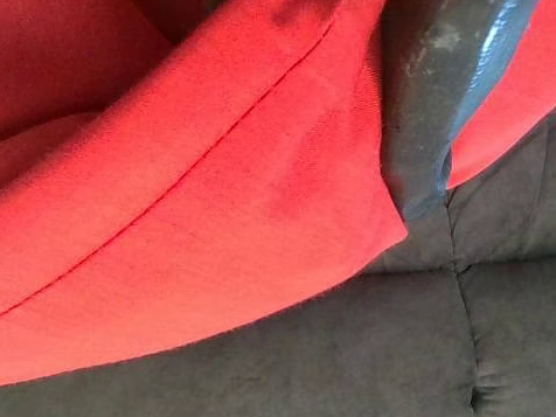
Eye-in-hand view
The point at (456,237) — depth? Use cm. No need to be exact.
62

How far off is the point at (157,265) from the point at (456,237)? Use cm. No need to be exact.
62

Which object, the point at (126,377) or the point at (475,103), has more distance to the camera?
point at (126,377)

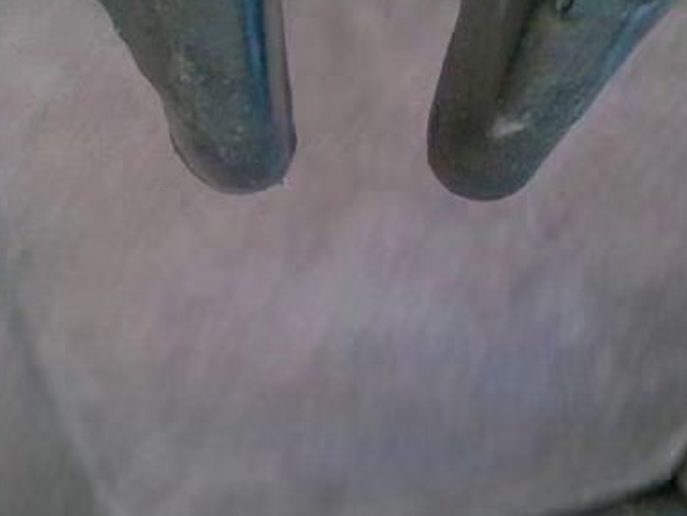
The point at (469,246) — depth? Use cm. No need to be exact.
37

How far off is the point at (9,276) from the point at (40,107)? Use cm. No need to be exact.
10

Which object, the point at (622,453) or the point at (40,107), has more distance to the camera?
point at (622,453)

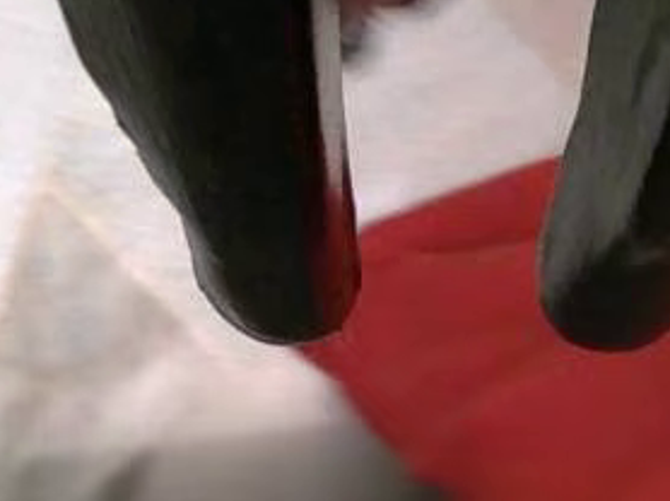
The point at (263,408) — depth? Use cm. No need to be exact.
63

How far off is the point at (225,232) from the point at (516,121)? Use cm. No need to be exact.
59

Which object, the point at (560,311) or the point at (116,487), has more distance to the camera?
point at (116,487)

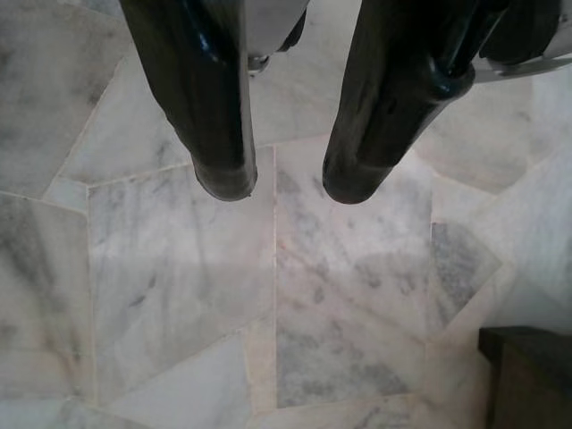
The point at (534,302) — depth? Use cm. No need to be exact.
77

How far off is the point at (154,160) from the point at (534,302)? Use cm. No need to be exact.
84

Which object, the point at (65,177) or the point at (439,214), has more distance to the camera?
point at (439,214)

